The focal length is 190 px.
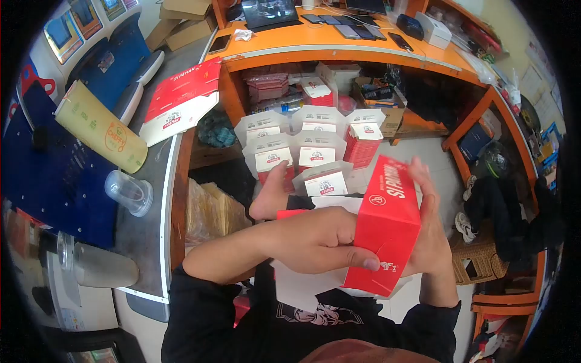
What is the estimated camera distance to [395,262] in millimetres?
148

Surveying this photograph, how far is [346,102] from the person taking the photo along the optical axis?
3.455 ft

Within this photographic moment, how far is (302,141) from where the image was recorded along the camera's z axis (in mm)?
914

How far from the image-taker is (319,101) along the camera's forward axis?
0.852 m

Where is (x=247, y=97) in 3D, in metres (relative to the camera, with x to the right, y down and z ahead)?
(-0.278, -0.594, 1.235)

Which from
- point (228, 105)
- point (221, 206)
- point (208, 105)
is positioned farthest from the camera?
point (228, 105)

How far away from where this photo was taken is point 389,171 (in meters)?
0.222

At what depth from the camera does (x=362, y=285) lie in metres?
0.180

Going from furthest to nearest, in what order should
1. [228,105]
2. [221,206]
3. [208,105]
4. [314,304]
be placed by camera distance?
[228,105]
[221,206]
[208,105]
[314,304]

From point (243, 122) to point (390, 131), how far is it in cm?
90.8

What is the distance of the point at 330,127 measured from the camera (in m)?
0.923

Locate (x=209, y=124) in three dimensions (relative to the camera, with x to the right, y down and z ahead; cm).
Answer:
(-43.1, -31.2, 95.8)

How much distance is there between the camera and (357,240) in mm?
168

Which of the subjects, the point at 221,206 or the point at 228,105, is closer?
the point at 221,206

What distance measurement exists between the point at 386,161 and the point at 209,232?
1.641 feet

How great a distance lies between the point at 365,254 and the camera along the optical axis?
0.160 metres

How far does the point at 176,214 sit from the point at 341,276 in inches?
14.80

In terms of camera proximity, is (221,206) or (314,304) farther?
(221,206)

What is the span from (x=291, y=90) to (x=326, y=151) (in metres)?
0.669

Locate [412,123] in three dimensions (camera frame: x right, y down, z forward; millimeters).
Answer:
(983, -439, 1168)

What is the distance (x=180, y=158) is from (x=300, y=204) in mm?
377

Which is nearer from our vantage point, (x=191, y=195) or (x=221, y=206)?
(x=191, y=195)

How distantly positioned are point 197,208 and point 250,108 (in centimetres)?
102.7
